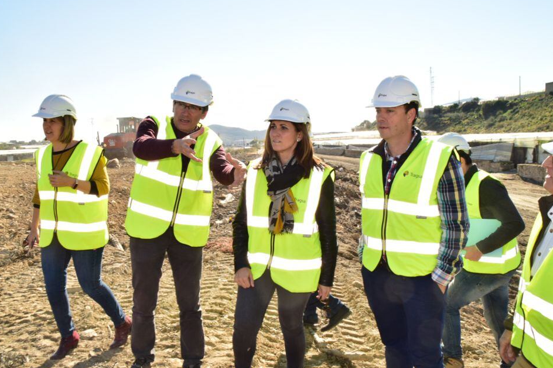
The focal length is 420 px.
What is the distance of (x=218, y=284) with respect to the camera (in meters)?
5.55

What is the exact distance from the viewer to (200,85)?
3102 mm

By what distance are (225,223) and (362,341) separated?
17.0ft

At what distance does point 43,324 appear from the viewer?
4.20m

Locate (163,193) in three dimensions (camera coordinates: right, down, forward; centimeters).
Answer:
(-82, 7, 308)

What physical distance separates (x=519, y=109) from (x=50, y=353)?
4867cm

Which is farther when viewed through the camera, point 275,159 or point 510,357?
point 275,159

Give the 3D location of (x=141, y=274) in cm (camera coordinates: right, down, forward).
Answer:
(-98, 66, 304)

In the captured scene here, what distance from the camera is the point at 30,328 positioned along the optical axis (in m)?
4.13

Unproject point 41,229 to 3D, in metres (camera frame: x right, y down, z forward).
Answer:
(-1.94, 0.38, 3.47)

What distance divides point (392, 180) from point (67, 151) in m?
2.67

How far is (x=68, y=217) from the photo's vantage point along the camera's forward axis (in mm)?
3436

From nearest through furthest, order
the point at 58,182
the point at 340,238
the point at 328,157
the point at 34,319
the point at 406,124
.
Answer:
1. the point at 406,124
2. the point at 58,182
3. the point at 34,319
4. the point at 340,238
5. the point at 328,157

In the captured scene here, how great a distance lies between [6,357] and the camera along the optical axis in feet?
11.5

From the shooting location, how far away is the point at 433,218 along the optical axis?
8.73ft

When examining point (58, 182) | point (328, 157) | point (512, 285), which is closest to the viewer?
point (58, 182)

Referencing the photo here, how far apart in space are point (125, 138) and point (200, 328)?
24.8 meters

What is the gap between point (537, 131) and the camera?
112 ft

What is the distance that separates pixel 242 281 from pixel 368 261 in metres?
0.86

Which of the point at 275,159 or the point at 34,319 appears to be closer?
the point at 275,159

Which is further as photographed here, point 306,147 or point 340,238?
point 340,238

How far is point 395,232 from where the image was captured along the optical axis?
8.93 feet

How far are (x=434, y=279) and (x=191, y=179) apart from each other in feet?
5.93
